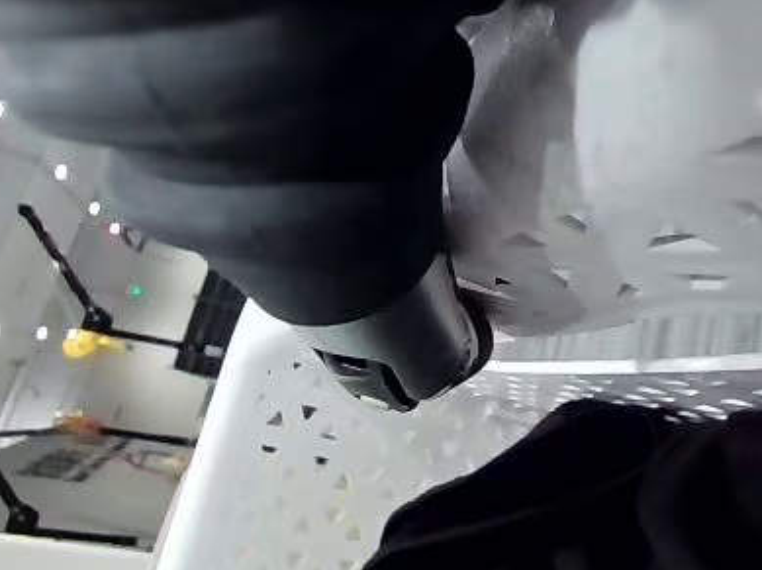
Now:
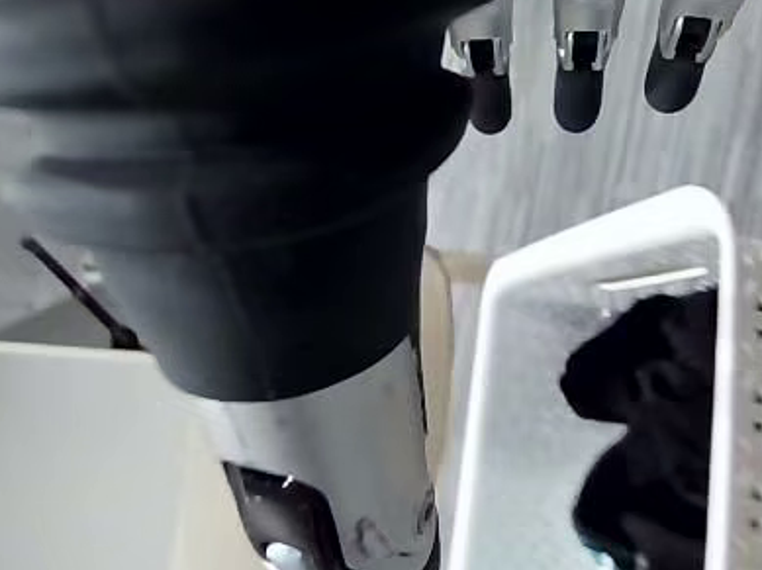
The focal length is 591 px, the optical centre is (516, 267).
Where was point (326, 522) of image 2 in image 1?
on the gripper
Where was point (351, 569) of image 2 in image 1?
on the gripper
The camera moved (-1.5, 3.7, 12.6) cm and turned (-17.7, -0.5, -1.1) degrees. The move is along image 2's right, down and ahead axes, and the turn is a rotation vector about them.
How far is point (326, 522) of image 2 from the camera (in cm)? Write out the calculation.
Same point in image 1: it moves with the camera, so can't triangulate
Estimated depth ≈ 9.8 cm
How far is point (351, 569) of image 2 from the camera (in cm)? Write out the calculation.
Same point in image 1: it moves with the camera, so can't triangulate
Estimated depth ≈ 10.8 cm
